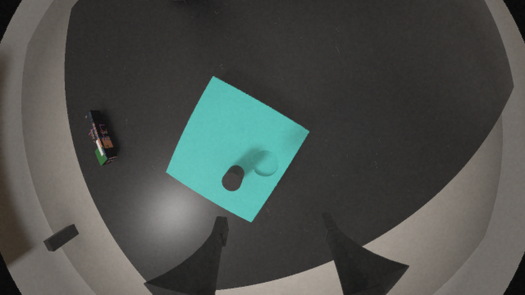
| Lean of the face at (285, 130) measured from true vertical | 90 degrees |
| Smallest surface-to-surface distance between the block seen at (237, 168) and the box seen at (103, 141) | 0.12 m |
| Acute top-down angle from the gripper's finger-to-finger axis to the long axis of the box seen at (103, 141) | 61 degrees |
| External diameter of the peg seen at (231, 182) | 0.02 m |
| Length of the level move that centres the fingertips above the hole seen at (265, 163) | 0.03 m |
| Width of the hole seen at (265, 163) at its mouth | 0.03 m |
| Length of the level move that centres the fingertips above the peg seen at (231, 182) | 0.04 m |
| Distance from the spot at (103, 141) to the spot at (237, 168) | 0.23 m |
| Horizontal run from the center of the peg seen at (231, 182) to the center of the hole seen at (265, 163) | 0.03 m |
